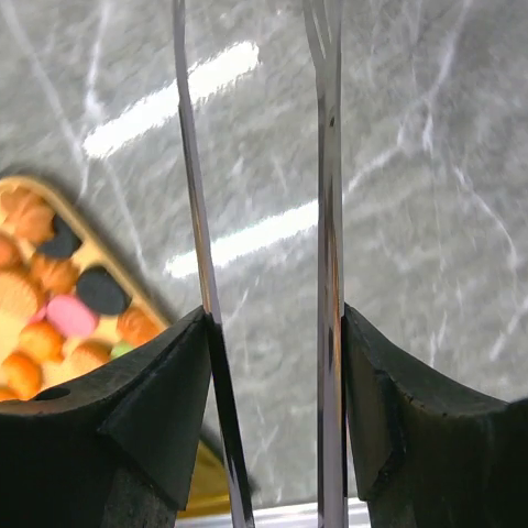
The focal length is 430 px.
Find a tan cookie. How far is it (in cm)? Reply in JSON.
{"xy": [14, 294], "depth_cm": 35.7}
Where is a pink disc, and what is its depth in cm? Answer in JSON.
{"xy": [70, 318], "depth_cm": 37.5}
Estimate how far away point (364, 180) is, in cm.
28.0
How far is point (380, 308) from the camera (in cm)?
32.7
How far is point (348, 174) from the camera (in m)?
0.279
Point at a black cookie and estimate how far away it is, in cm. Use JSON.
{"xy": [100, 292], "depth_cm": 34.6}
